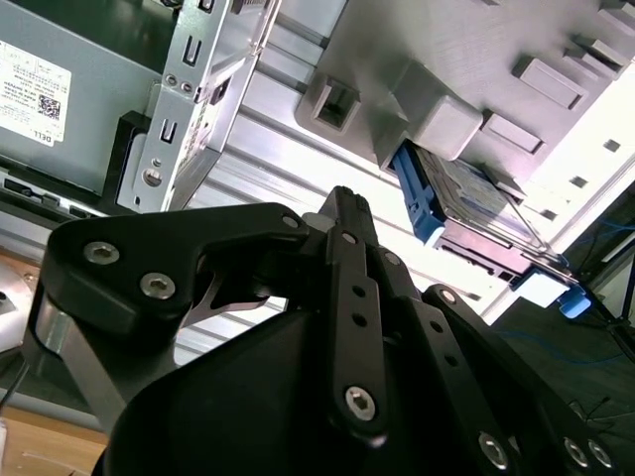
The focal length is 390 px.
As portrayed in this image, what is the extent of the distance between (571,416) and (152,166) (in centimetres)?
18.6

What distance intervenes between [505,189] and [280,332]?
0.303 metres

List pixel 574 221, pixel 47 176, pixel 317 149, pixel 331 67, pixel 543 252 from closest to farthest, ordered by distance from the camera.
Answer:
pixel 47 176 < pixel 543 252 < pixel 331 67 < pixel 317 149 < pixel 574 221

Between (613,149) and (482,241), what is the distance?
22.9 cm

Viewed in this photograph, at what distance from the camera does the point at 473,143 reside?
34.2 cm

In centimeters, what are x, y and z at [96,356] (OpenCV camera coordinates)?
(-3.9, 2.2, 6.9)

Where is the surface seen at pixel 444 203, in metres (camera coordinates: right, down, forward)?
(0.075, -0.019, 0.228)

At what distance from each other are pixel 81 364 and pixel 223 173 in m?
0.319

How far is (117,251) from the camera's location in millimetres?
78

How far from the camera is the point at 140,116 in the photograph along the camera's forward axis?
0.613 feet

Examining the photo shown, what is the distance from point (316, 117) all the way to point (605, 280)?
1406mm

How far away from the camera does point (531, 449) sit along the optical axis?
0.272 ft

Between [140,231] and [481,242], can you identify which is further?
[481,242]

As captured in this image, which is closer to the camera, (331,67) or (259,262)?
(259,262)

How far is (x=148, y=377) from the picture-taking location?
0.071m

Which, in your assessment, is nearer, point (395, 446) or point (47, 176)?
point (395, 446)

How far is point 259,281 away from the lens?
110mm

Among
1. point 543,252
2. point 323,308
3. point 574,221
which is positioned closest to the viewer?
point 323,308

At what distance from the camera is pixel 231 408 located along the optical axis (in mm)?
62

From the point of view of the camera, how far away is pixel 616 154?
1.158ft

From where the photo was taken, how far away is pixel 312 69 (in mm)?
325

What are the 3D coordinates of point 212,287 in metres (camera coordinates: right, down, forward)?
(-0.027, 0.013, 0.101)

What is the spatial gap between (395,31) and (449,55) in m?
0.047
